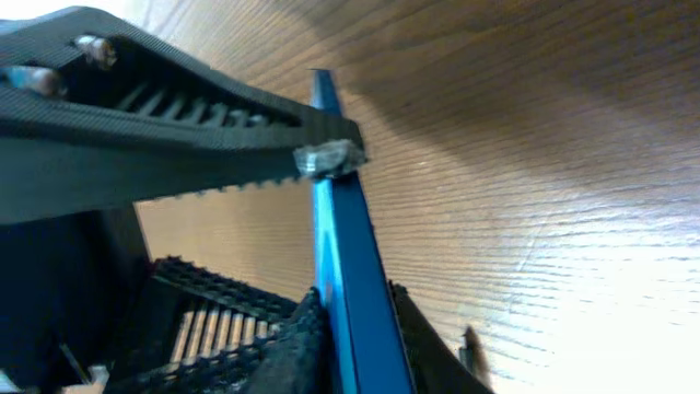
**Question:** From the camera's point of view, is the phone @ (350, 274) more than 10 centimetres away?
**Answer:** no

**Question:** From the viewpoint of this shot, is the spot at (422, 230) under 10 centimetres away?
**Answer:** no

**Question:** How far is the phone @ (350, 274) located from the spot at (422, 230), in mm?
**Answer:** About 150 millimetres.

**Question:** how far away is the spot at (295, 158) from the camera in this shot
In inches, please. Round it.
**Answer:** Its depth is about 3 inches.

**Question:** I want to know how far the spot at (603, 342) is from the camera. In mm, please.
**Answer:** 150 millimetres from the camera.

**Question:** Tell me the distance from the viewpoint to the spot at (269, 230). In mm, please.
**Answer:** Approximately 353 millimetres.

